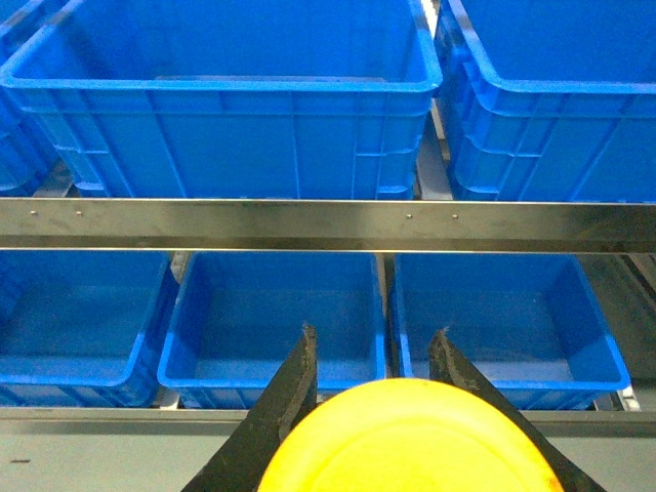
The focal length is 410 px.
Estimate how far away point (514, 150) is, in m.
0.422
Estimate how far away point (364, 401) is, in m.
0.070
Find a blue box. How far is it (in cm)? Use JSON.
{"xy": [227, 304], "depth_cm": 99.3}
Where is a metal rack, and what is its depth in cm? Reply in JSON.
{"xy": [139, 224], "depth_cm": 50.4}
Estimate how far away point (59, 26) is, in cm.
45.5
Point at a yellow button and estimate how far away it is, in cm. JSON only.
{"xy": [391, 435], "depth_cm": 6.4}
